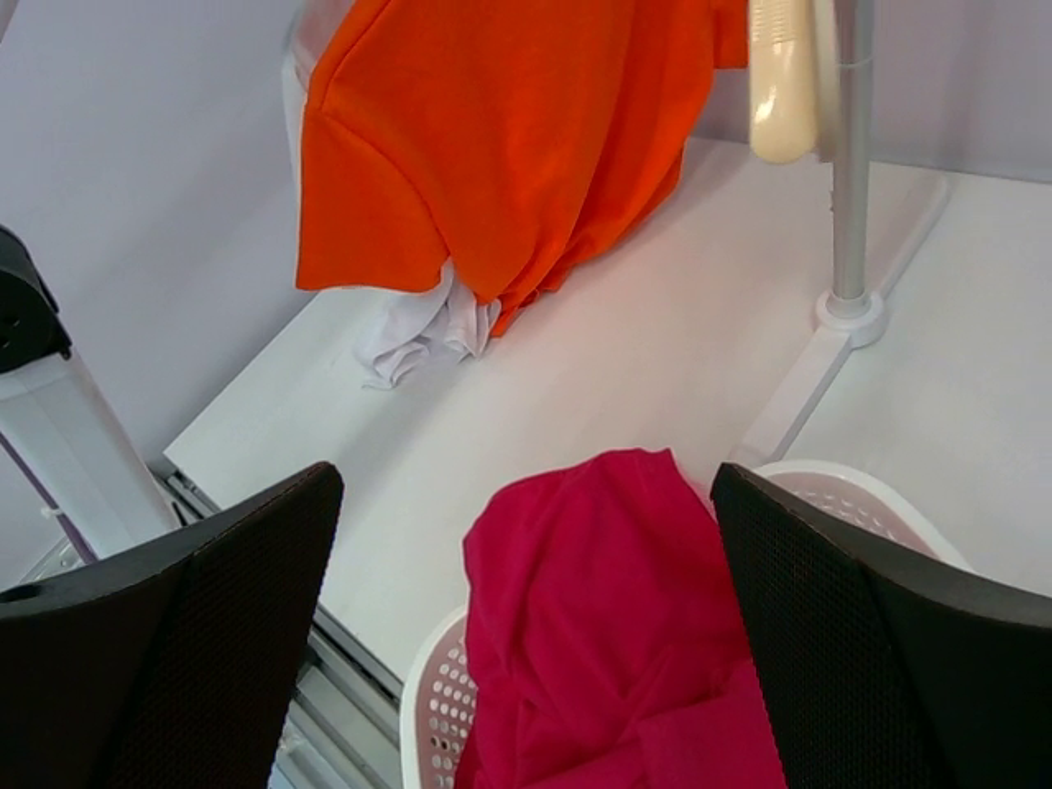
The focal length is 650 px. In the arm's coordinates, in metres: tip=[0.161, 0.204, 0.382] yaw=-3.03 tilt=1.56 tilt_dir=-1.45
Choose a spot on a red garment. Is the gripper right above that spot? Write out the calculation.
Red garment: pixel (641, 658)
Going straight down, the gripper lands at: (692, 711)
Gap right in the picture: about -0.024 m
Gap up in the picture: about 0.030 m
Picture right, in the arm's axes = (cos(yaw), sin(yaw)) = (cos(-3.03), sin(-3.03)) = (-0.994, -0.111)
Picture up, in the arm's axes = (-sin(yaw), cos(yaw)) = (0.111, -0.994)
Move = gap right * picture right + gap up * picture up = -0.024 * (-0.994, -0.111) + 0.030 * (0.111, -0.994) = (0.027, -0.027) m
Goal = tip + move = (0.161, 0.204) + (0.027, -0.027) = (0.188, 0.177) m
Length of the move = sqrt(0.027^2 + (-0.027)^2) = 0.038 m
Lined up (within 0.02 m)? 0.038 >= 0.02, so no
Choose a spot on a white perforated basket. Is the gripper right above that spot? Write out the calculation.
White perforated basket: pixel (436, 691)
Going straight down, the gripper lands at: (692, 711)
Gap right in the picture: about -0.172 m
Gap up in the picture: about 0.033 m
Picture right, in the arm's axes = (cos(yaw), sin(yaw)) = (cos(-3.03), sin(-3.03)) = (-0.994, -0.111)
Picture up, in the arm's axes = (-sin(yaw), cos(yaw)) = (0.111, -0.994)
Move = gap right * picture right + gap up * picture up = -0.172 * (-0.994, -0.111) + 0.033 * (0.111, -0.994) = (0.175, -0.014) m
Goal = tip + move = (0.161, 0.204) + (0.175, -0.014) = (0.336, 0.190) m
Length of the move = sqrt(0.175^2 + (-0.014)^2) = 0.176 m
Lined up (within 0.02 m)? 0.176 >= 0.02, so no
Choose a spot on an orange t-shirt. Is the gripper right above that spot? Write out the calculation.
Orange t-shirt: pixel (493, 132)
Going straight down, the gripper lands at: (692, 711)
Gap right in the picture: about -0.081 m
Gap up in the picture: about 0.420 m
Picture right, in the arm's axes = (cos(yaw), sin(yaw)) = (cos(-3.03), sin(-3.03)) = (-0.994, -0.111)
Picture up, in the arm's axes = (-sin(yaw), cos(yaw)) = (0.111, -0.994)
Move = gap right * picture right + gap up * picture up = -0.081 * (-0.994, -0.111) + 0.420 * (0.111, -0.994) = (0.127, -0.408) m
Goal = tip + move = (0.161, 0.204) + (0.127, -0.408) = (0.288, -0.204) m
Length of the move = sqrt(0.127^2 + (-0.408)^2) = 0.427 m
Lined up (within 0.02 m)? 0.427 >= 0.02, so no
